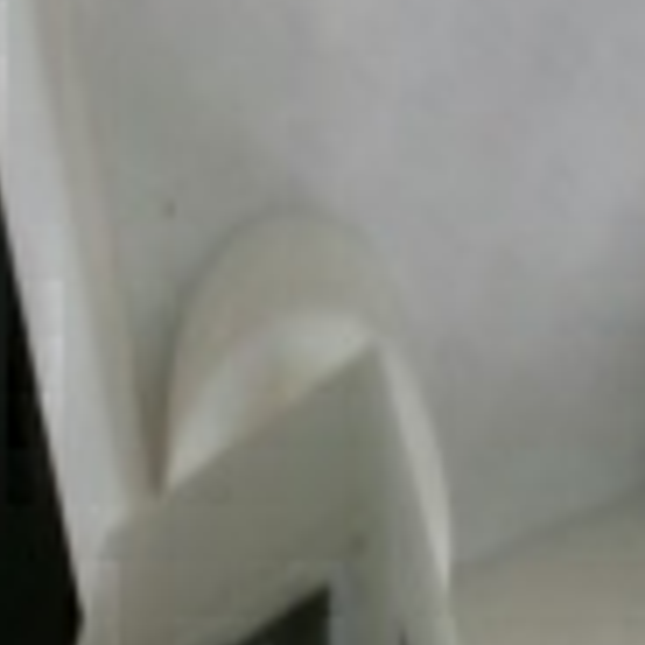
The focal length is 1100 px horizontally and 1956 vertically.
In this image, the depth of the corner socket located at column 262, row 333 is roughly 5.0 inches.
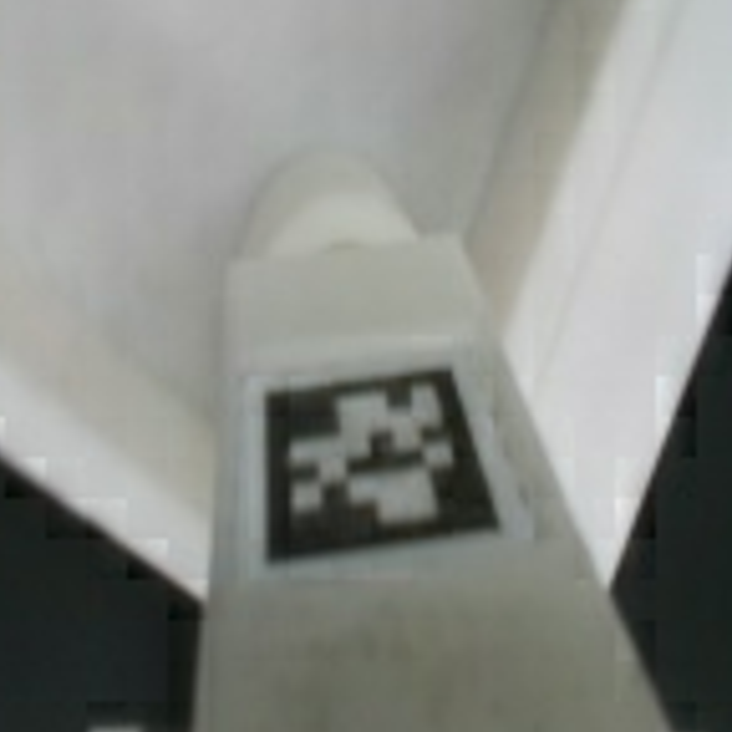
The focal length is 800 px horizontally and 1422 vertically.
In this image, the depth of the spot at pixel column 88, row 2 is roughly 5.1 inches.
